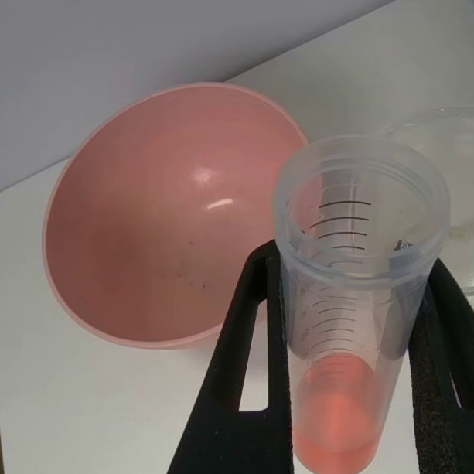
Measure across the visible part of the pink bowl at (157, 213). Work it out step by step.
Physical size ≈ 14.8 cm
Opposite edges: (94, 333), (235, 86)
Size in pixels = sqrt((235 - 94)^2 + (333 - 86)^2) = 284 px
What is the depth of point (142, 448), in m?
0.294
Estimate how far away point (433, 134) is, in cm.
20.7
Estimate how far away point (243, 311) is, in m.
0.104
